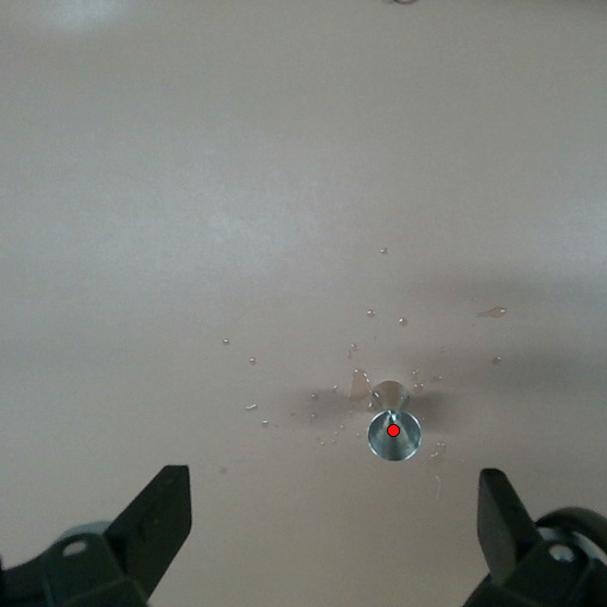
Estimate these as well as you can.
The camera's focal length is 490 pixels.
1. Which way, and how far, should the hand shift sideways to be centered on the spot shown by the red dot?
0.035 meters right
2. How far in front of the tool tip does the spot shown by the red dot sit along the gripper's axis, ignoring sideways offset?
0.269 meters
